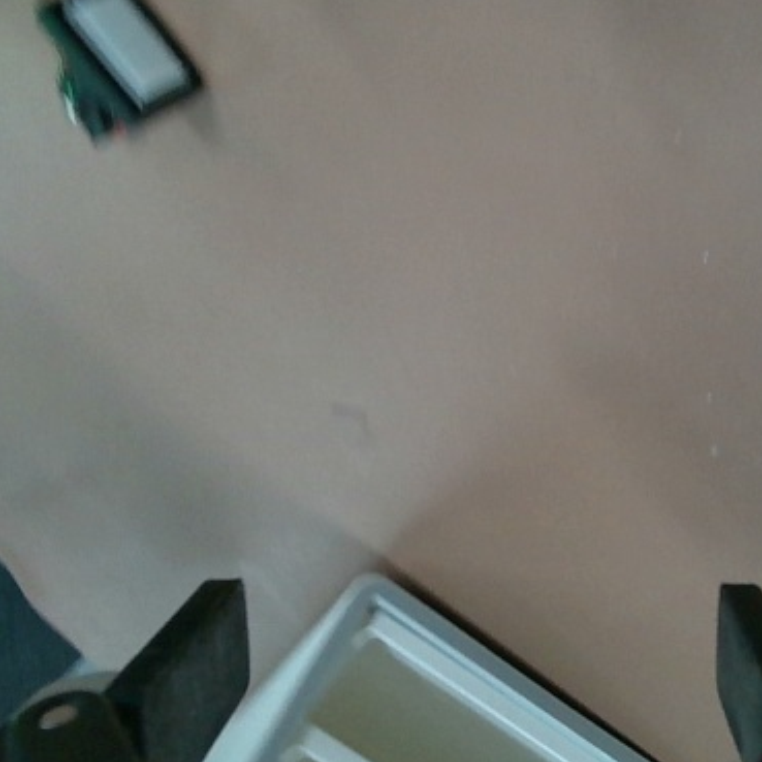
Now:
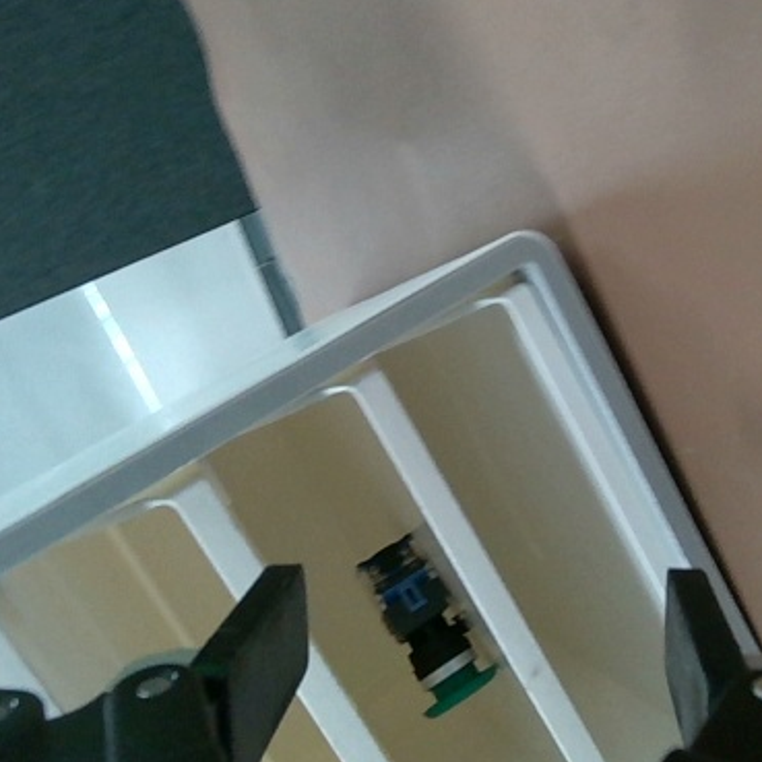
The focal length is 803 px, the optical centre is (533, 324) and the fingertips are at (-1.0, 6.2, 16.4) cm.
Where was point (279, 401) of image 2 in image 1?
out of view
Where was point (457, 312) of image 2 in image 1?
[344, 656]
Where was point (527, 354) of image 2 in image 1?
[406, 658]
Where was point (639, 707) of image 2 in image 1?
out of view
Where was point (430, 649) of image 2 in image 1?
out of view
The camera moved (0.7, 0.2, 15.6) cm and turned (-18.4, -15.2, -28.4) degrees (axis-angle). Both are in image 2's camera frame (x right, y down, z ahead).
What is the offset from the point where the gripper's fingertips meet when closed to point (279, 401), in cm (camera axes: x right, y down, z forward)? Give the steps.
Same point in image 1: out of view, so can't triangulate
Estimated depth ≈ 26.2 cm
Right of the camera = (x − centre x) × depth / focal length = (279 − 533) × 26.2 / 803 = -8.3 cm
Down from the camera = (y − centre y) × depth / focal length = (401 − 324) × 26.2 / 803 = 2.5 cm
From the fingertips = (right, down, depth) − fingertips = (-8.3, 2.5, 26.2) − (-1.0, 6.2, 16.4) = (-7.3, -3.7, 9.8) cm
Is that point where the fingertips would close? no
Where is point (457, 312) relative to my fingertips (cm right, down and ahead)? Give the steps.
Same point in image 1: (344, 656)
Lens distortion: too large to triangulate
Estimated depth ≈ 30.3 cm
Right of the camera = (x − centre x) × depth / focal length = (457 − 533) × 30.3 / 803 = -2.9 cm
Down from the camera = (y − centre y) × depth / focal length = (312 − 324) × 30.3 / 803 = -0.5 cm
From the fingertips = (right, down, depth) − fingertips = (-2.9, -0.5, 30.3) − (-1.0, 6.2, 16.4) = (-1.9, -6.7, 13.9) cm
Is that point where the fingertips would close? no
